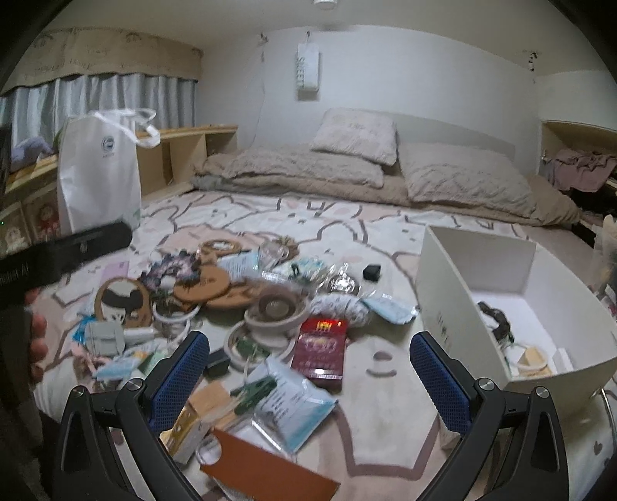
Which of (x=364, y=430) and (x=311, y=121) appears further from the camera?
(x=311, y=121)

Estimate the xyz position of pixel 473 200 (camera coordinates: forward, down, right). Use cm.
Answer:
(75.9, -25.6, 64.5)

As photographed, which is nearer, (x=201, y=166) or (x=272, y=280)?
(x=272, y=280)

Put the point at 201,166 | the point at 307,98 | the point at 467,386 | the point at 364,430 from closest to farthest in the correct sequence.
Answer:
the point at 467,386 < the point at 364,430 < the point at 201,166 < the point at 307,98

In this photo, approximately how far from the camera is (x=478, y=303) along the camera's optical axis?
11.37 inches

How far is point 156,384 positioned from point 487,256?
465 mm

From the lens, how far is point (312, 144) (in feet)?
3.122

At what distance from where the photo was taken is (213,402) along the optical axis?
0.196 m

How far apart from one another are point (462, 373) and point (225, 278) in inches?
13.57

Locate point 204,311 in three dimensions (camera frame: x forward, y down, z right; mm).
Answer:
(332, 69, -161)

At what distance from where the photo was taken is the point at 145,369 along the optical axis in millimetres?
212

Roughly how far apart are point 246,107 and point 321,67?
49.4 cm

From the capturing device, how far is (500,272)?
0.344 metres

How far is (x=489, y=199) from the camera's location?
0.740 metres

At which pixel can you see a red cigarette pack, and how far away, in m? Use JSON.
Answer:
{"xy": [320, 349], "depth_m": 0.249}

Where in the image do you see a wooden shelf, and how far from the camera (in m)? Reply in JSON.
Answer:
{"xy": [181, 154], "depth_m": 1.006}

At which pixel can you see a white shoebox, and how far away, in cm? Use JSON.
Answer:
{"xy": [444, 305], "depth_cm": 23.6}

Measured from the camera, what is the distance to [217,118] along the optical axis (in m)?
1.206

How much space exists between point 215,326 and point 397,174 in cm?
99.7

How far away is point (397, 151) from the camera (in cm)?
101.9
